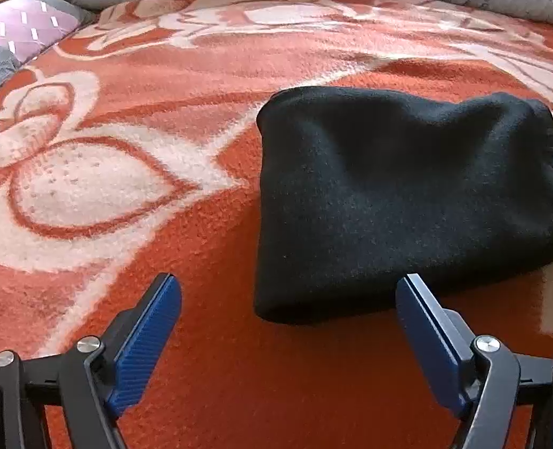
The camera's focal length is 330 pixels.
In this image, the depth of the surface at (459,217) is roughly 14.6 cm.
For the surface at (176,137) versus the surface at (11,120), the deeper object is the surface at (11,120).
Between the surface at (11,120) and the surface at (222,362), the distance is 51.8 cm.
